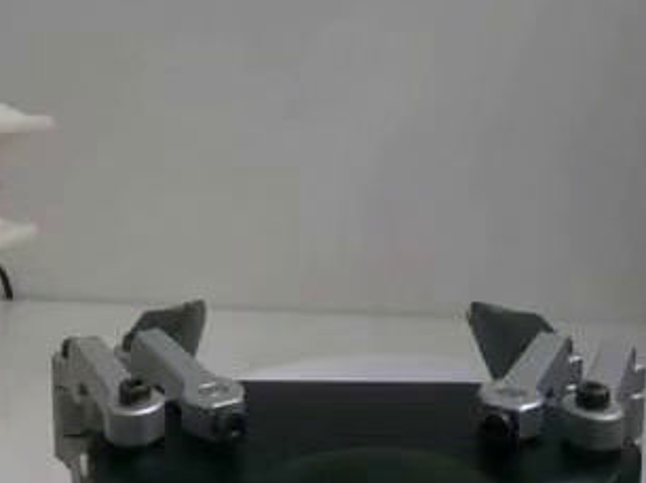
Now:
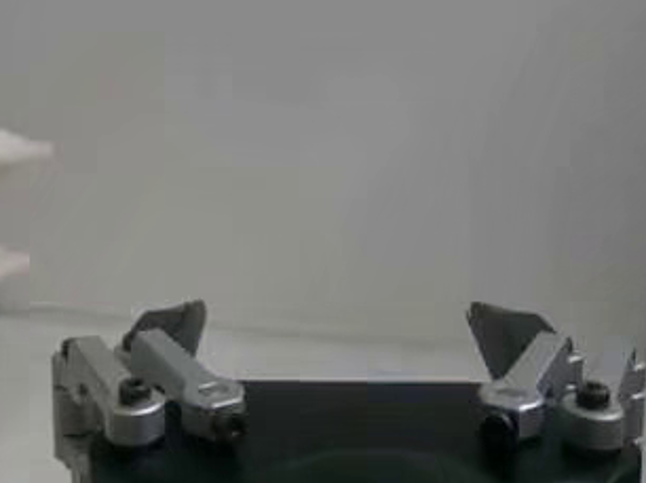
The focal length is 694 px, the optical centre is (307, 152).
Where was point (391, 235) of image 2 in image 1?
[400, 207]
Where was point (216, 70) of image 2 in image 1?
[219, 50]
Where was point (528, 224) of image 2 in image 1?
[537, 191]
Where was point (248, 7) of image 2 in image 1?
out of view
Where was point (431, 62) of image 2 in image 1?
[433, 32]
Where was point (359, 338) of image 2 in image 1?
[372, 312]
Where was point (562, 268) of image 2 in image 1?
[573, 235]
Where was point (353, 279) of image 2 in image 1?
[364, 253]
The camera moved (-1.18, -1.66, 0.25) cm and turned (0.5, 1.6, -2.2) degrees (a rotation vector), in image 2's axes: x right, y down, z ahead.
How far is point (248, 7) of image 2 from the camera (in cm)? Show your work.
Same point in image 1: out of view, so can't triangulate
Depth by eye ≈ 65.1 cm
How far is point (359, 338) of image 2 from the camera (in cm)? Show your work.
Same point in image 1: (372, 312)
Lens distortion: small
Without the rotation = (372, 312) rotated by (-0.5, -1.6, 2.2) degrees = (346, 320)
Parallax in y = 320 - 338 = -18 px
Pixels from centre = 320 - 152 = 168 px
Depth = (focal length × move down - pixels from centre × move ahead) / parallax = (694 × (-1.66) - 168 × 0.25) / (-18) = (-1152.04 - 42) / (-18) = -1194.04 / (-18) = 66.3 cm
